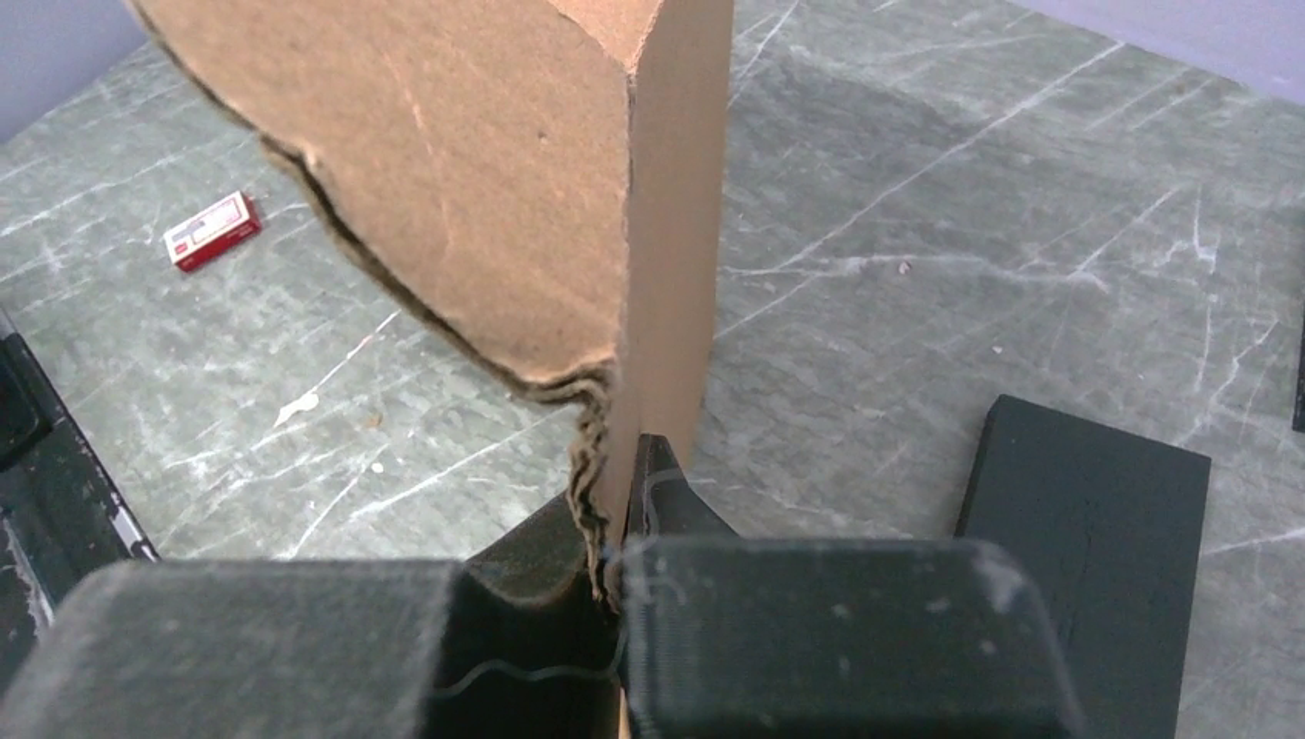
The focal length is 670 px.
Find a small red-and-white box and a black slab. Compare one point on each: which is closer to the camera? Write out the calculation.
Small red-and-white box: at (214, 230), depth ≈ 52.6 cm
Black slab: at (1085, 496), depth ≈ 32.7 cm
Depths: 32.7 < 52.6
Answer: black slab
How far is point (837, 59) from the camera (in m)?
0.52
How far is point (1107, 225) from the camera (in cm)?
41.7
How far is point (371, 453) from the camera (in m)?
0.43
